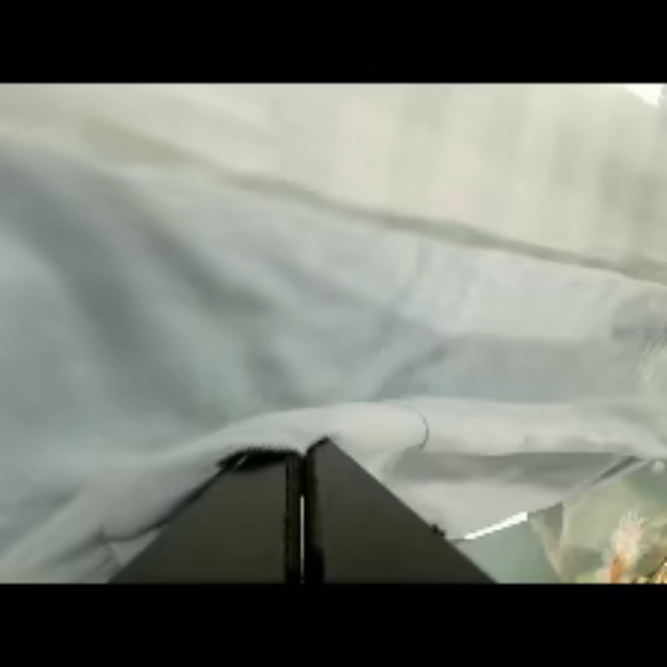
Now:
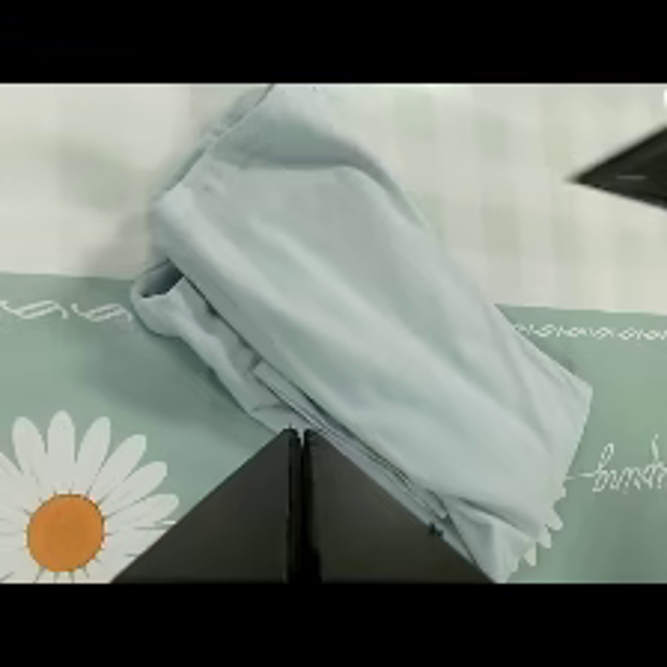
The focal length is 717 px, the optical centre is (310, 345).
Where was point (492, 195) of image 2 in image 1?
[521, 355]
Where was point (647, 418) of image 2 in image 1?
[572, 560]
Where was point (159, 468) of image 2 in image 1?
out of view
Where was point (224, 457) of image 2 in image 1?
out of view
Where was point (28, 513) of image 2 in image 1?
out of view
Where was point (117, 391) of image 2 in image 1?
out of view
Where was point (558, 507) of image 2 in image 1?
out of view
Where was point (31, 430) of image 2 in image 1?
out of view
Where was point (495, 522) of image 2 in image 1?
out of view
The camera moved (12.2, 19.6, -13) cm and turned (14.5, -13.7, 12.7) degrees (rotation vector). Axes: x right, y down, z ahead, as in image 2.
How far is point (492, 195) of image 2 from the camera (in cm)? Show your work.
In image 1: (521, 355)
Lens distortion: small
Corrected for the turn = (521, 355) rotated by (-14.5, 13.7, -12.7) degrees = (753, 477)
Disparity in y = 477 - 195 = 282 px
Pixels from centre = 477 - 345 = 132 px
Depth = (focal length * move down - pixels from centre * move ahead) / disparity = (717 * 19.6 - 132 * (-13)) / 282 = (14053.2 - (-1716)) / 282 = 15769.2 / 282 = 55.9 cm
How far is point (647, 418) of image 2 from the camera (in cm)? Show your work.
In image 1: (572, 560)
Lens distortion: small
Corrected for the turn = (572, 560) rotated by (-14.5, 13.7, -12.7) degrees = (915, 723)
Disparity in y = 723 - 418 = 305 px
Pixels from centre = 723 - 345 = 378 px
Depth = (focal length * move down - pixels from centre * move ahead) / disparity = (717 * 19.6 - 378 * (-13)) / 305 = (14053.2 - (-4914)) / 305 = 18967.2 / 305 = 62.2 cm
